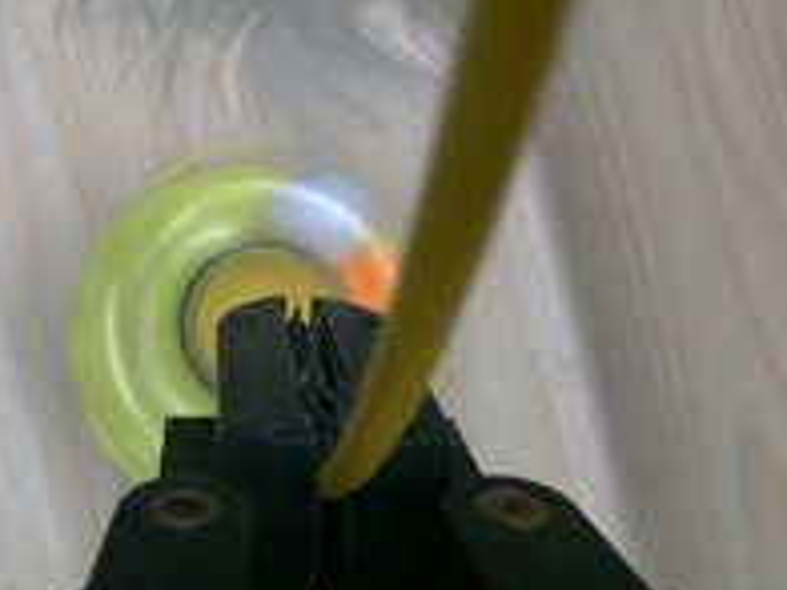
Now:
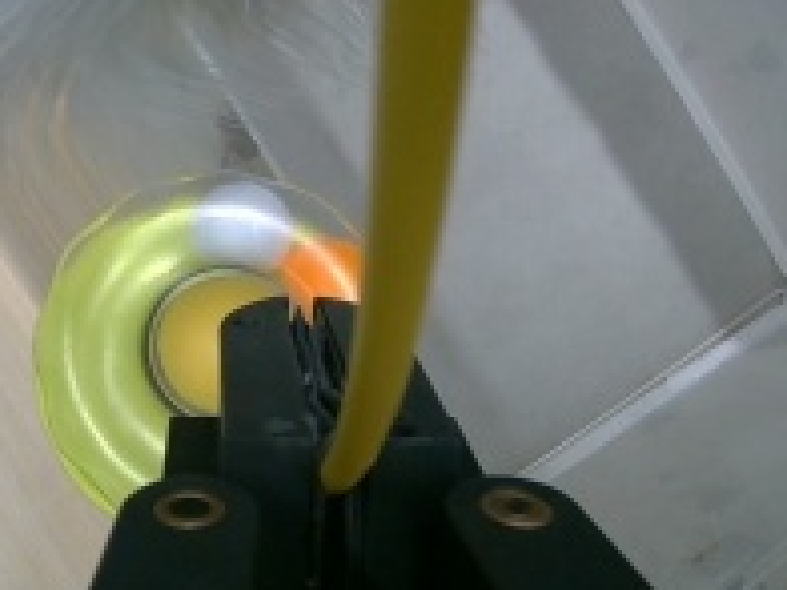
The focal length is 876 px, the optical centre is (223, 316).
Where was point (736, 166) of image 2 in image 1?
out of view
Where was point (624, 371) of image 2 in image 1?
out of view
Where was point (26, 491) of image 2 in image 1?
hidden
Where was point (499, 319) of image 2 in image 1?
out of view
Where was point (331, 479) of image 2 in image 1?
on the gripper
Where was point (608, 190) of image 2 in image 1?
out of view
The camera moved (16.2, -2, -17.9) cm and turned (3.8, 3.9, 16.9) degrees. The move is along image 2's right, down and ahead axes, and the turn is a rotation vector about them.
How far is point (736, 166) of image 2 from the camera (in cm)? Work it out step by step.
Same point in image 1: out of view, so can't triangulate
Depth by eye ≈ 46.8 cm
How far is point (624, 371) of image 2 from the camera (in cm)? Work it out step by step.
Same point in image 1: out of view, so can't triangulate
Depth by eye ≈ 45.8 cm
